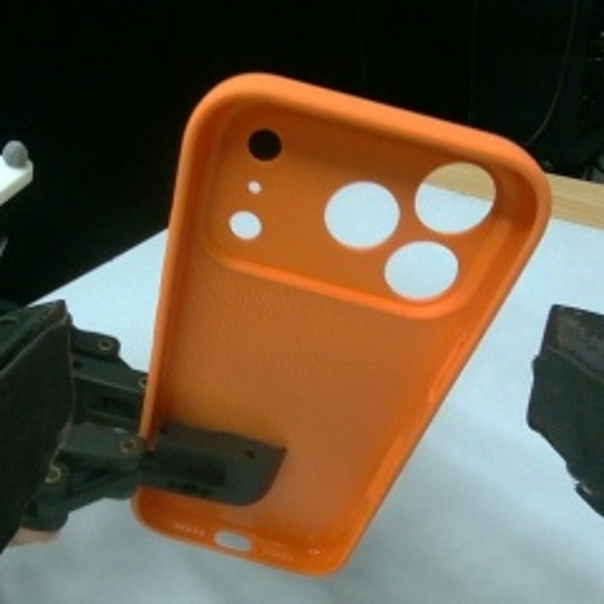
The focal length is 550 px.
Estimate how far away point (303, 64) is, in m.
1.417
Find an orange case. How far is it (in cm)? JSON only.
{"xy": [308, 361], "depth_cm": 15.0}
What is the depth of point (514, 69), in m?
1.326
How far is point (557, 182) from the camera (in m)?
0.485
